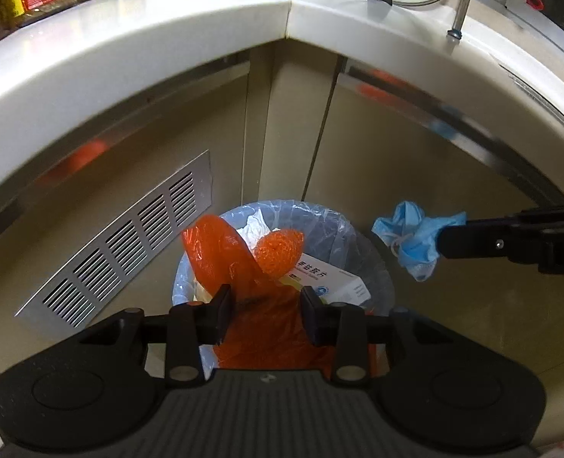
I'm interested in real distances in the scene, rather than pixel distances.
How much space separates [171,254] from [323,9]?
11.33 inches

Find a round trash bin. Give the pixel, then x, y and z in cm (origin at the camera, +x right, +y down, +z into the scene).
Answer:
(375, 256), at (11.5, 3.4, 33.8)

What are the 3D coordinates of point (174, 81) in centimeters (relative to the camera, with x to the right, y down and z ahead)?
(-7.5, -10.5, 17.4)

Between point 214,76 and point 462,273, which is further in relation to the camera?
point 462,273

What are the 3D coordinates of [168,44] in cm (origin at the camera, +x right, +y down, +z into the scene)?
(-6.4, -10.5, 12.9)

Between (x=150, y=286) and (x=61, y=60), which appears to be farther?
(x=150, y=286)

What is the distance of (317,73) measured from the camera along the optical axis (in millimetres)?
256

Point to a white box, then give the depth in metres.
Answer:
(333,286), 0.279 metres

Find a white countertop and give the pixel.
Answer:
[122,45]

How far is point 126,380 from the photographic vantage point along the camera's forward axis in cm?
5.2

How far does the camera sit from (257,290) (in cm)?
14.8

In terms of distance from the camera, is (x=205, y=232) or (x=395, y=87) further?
(x=395, y=87)

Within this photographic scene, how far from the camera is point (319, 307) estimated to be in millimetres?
112

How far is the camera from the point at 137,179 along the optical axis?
0.198 meters

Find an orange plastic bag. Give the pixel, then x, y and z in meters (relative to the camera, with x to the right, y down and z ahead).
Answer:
(237, 271), at (-0.024, 0.023, 0.155)

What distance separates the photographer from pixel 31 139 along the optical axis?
0.289 ft

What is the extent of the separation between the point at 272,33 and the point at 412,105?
139 mm

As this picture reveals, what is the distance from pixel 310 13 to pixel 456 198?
0.225 meters

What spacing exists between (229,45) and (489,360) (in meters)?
0.221

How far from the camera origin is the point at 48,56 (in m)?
0.089

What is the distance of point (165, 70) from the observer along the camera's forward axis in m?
0.140
